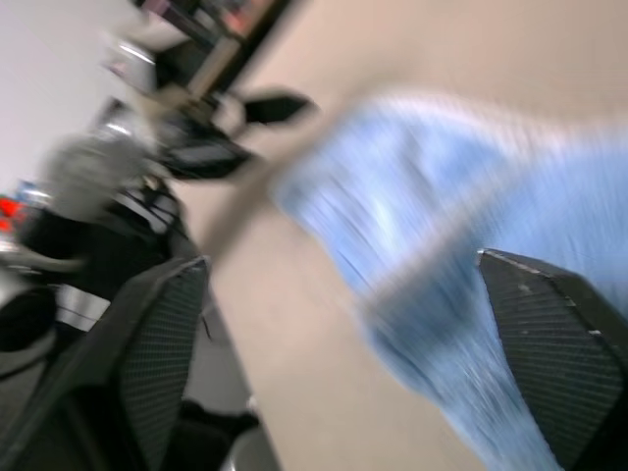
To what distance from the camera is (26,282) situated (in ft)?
1.056

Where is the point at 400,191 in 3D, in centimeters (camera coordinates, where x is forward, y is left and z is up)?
(19.5, -4.6, 2.2)

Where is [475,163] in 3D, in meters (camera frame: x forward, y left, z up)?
(0.167, -0.072, 0.031)

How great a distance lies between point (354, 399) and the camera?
0.158 metres

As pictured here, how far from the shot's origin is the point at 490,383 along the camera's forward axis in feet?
0.347

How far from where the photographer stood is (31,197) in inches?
12.56

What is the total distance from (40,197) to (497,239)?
0.333 m

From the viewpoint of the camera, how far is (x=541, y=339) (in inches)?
2.96

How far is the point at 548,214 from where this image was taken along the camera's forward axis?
126mm

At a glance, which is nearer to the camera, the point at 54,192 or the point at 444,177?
the point at 444,177

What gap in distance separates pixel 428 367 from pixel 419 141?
0.124 m

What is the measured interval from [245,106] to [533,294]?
0.272 meters

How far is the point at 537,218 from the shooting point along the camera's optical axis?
0.127 m

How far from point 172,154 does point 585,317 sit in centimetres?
26.7

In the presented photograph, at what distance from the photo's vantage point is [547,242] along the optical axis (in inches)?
4.73

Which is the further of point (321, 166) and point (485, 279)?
point (321, 166)

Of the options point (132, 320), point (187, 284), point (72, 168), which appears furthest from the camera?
point (72, 168)

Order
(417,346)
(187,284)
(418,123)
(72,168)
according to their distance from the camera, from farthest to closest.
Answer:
(72,168)
(418,123)
(417,346)
(187,284)

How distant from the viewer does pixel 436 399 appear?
12.2 cm

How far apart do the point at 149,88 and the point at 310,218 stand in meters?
0.137

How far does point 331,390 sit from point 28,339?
29.4 cm

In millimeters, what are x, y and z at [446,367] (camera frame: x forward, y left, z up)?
(120, -43, -41)

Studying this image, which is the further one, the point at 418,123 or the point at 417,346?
the point at 418,123
